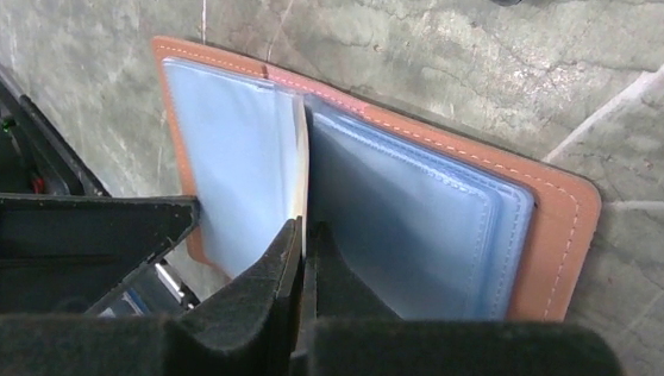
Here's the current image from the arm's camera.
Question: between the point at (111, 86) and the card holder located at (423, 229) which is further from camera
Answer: the point at (111, 86)

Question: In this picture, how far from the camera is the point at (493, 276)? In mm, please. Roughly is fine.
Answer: 122mm

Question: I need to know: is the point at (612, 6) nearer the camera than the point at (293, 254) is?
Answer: yes

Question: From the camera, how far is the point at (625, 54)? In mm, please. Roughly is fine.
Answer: 88mm

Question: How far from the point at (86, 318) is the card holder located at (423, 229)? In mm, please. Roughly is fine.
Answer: 107mm

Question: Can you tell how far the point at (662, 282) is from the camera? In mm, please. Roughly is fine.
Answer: 97mm

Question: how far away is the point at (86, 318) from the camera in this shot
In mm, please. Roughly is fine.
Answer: 34mm

